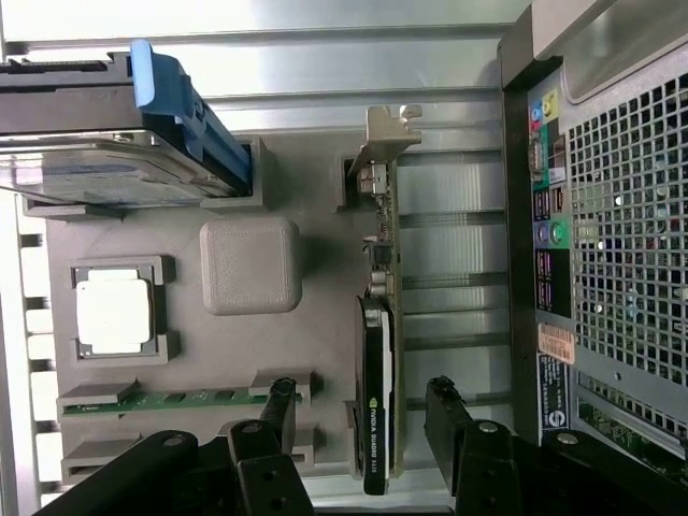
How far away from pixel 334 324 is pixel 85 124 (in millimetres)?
184

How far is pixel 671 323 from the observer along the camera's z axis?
0.511ft

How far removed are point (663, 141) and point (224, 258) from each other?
0.16 meters

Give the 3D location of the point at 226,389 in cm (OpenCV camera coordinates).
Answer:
(-7.3, 7.9, 26.3)

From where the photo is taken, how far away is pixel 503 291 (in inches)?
10.78

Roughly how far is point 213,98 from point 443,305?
198mm

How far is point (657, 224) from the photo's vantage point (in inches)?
6.29

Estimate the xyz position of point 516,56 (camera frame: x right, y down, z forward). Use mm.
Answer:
(97, -116, 235)

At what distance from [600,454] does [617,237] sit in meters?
0.12

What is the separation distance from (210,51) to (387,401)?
0.771 ft

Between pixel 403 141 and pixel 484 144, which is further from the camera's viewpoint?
pixel 484 144

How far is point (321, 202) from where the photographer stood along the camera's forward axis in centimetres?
26.4

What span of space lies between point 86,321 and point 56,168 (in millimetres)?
133

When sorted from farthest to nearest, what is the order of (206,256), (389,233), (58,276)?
(58,276) > (389,233) > (206,256)

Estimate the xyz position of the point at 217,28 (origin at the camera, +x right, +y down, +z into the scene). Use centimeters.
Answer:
(-7.9, -14.8, 26.5)

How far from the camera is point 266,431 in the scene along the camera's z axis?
10.2 centimetres

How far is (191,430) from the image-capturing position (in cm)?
26.4

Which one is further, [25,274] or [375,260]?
[25,274]

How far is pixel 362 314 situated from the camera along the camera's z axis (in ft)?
0.64

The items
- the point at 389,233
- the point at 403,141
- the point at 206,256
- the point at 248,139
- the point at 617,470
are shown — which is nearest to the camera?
the point at 617,470

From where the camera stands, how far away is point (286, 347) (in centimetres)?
26.7

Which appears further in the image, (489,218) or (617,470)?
(489,218)

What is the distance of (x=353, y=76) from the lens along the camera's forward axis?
0.27 m
